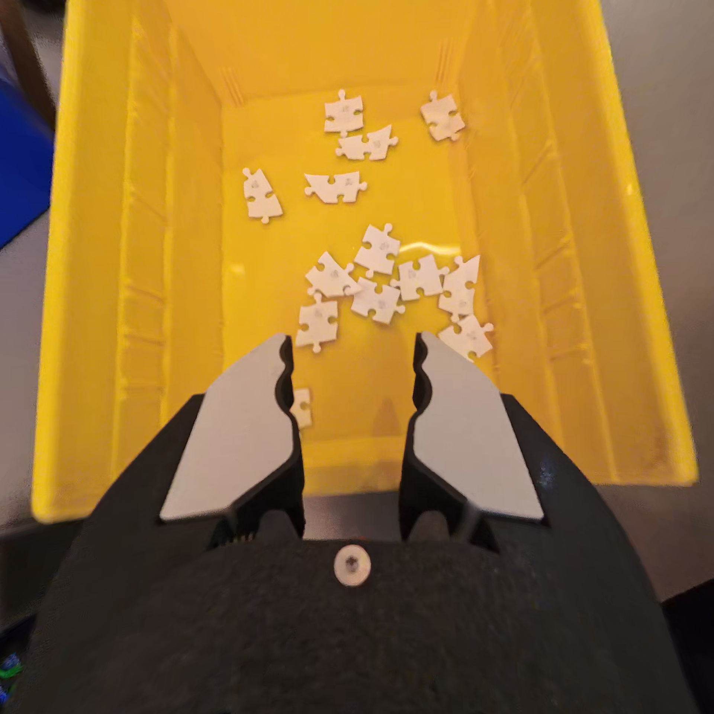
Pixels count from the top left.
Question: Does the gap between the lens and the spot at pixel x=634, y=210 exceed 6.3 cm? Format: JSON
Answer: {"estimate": true}

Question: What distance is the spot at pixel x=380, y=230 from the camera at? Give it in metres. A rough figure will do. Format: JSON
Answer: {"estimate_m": 0.21}

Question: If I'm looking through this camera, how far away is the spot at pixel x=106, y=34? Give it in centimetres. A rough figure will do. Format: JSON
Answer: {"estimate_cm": 14}

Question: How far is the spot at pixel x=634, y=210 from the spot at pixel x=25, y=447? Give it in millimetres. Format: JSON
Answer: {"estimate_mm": 382}

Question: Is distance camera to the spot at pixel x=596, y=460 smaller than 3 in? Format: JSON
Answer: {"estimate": false}

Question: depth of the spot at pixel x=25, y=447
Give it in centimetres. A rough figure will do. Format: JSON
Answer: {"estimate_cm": 22}

